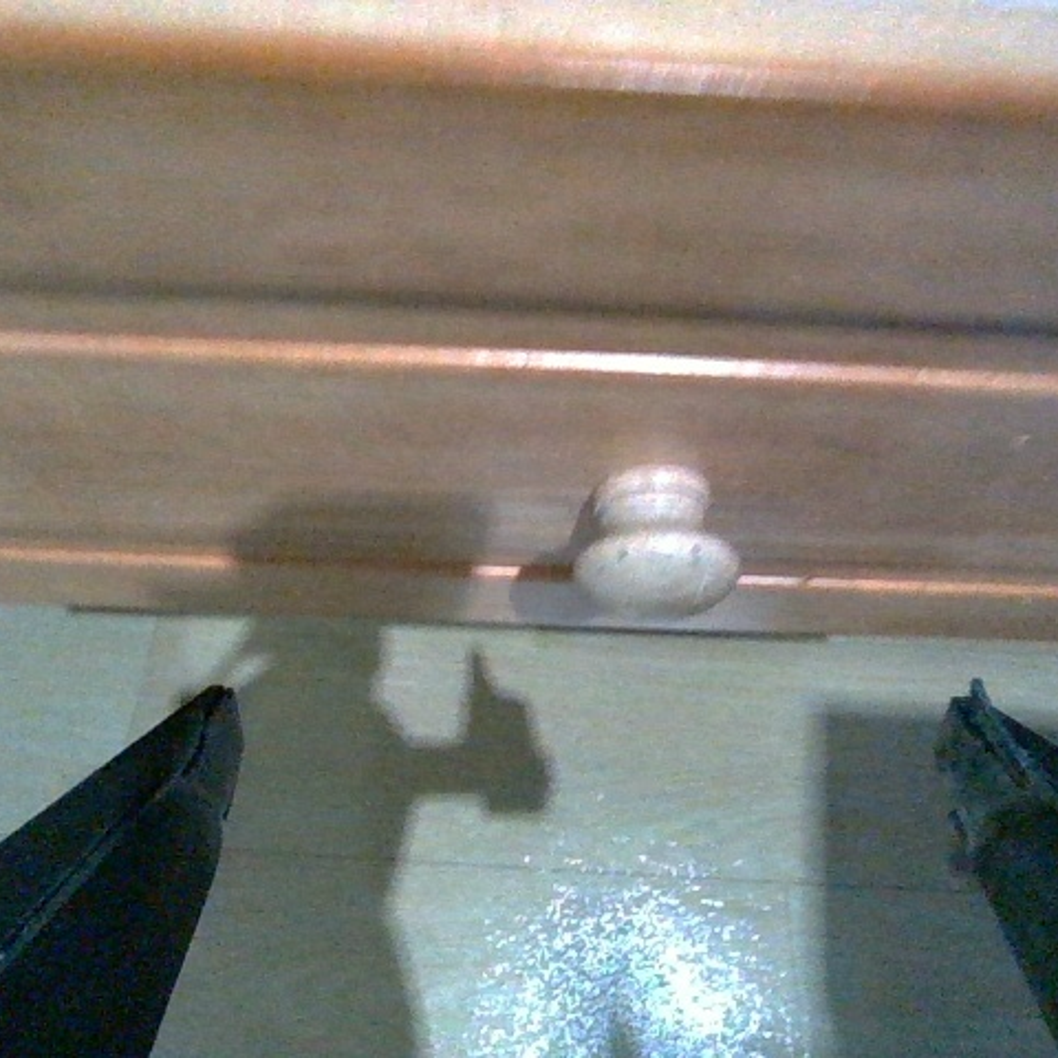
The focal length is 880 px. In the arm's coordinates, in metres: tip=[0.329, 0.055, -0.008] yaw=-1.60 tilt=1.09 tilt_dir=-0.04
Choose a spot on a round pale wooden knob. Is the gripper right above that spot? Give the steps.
Round pale wooden knob: pixel (657, 545)
Where the gripper would land: (488, 996)
Gap right in the image ~ 0.011 m
Gap up in the image ~ 0.026 m
Image right, in the arm's axes = (cos(yaw), sin(yaw)) = (cos(-1.60), sin(-1.60)) = (-0.029, -1.000)
Image up, in the arm's axes = (-sin(yaw), cos(yaw)) = (1.000, -0.029)
Move = gap right * image right + gap up * image up = 0.011 * (-0.029, -1.000) + 0.026 * (1.000, -0.029) = (0.026, -0.012) m
Target = tip + move = (0.329, 0.055) + (0.026, -0.012) = (0.355, 0.043) m
Distance to move = sqrt(0.026**2 + (-0.012)**2) = 0.029 m
Lined up (within 0.02 m)? 0.029 >= 0.02, so no
